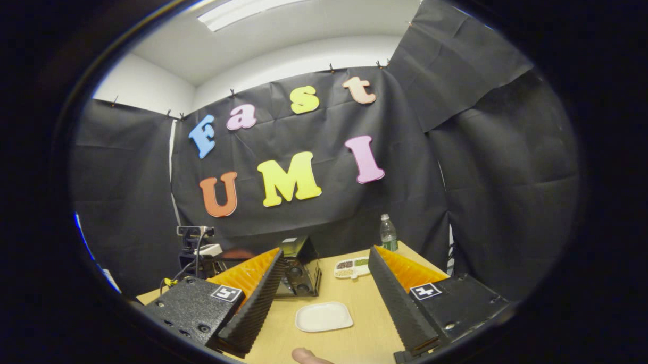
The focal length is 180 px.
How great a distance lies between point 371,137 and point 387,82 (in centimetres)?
60.9

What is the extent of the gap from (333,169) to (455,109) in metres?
0.797

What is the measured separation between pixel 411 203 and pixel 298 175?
0.696 metres

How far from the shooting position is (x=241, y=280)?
8.4 cm

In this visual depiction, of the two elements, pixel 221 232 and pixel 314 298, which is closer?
pixel 314 298

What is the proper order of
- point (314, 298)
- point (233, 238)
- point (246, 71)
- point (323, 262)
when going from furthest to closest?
point (246, 71) > point (233, 238) > point (323, 262) > point (314, 298)

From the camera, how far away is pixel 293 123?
41.24 inches

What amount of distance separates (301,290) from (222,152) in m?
1.061

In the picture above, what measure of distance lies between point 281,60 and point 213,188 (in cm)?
160.5

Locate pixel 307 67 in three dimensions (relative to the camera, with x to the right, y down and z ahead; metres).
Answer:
(-0.160, -1.224, 1.263)

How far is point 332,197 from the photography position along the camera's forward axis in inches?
37.51

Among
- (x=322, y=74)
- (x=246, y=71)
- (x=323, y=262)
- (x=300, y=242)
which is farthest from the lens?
(x=246, y=71)

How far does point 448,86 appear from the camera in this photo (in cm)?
55.8

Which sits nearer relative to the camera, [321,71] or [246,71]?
[321,71]

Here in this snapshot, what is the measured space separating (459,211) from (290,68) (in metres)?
1.896

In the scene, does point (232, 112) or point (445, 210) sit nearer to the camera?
point (445, 210)

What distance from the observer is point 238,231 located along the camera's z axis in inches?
36.63

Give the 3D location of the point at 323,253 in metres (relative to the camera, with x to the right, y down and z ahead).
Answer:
(-0.005, 0.469, 0.907)

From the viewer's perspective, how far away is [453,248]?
0.778m

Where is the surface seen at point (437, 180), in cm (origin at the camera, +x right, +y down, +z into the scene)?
(69.6, -1.2, 88.7)

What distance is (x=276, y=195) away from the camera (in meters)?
0.978

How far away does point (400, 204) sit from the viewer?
917mm

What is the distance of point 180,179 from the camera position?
0.959m
